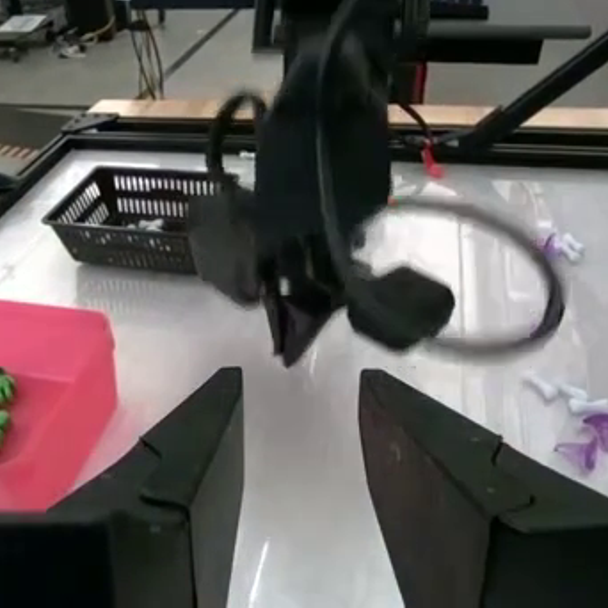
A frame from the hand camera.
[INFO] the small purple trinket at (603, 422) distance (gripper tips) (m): 0.338
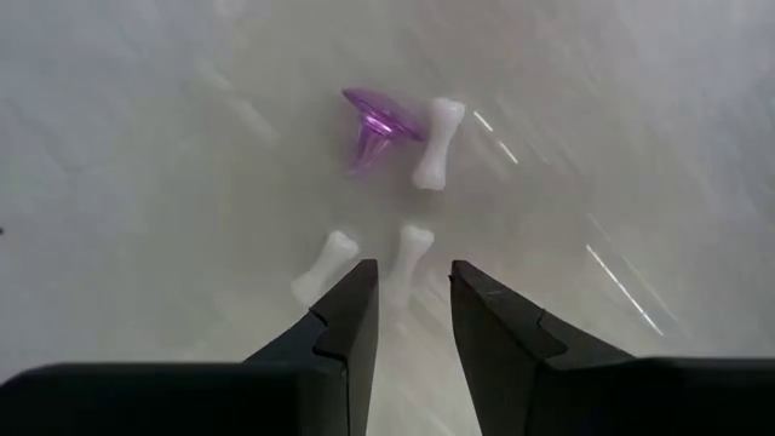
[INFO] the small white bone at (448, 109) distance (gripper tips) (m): 0.048
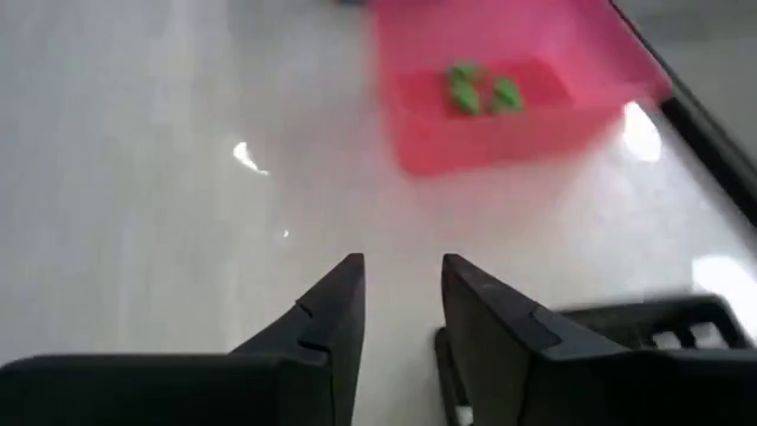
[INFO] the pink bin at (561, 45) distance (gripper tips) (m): 0.295
